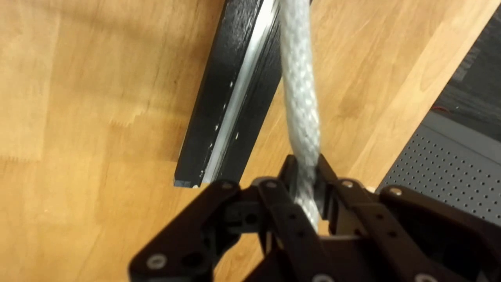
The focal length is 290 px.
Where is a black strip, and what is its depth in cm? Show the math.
Position in the image: (217, 78)
Edges: (200, 86), (269, 106)
Size in pixels = sqrt((269 - 200)^2 + (106 - 86)^2) = 72 px
Actual size ≈ 6.7 cm
Depth = focal length * actual size / size in pixels = 290 * 6.7 / 72 = 27.0 cm
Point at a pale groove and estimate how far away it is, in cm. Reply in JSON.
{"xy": [234, 106], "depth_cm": 26.5}
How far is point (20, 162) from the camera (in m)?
0.291
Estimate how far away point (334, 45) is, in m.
0.326
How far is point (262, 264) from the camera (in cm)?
8.6
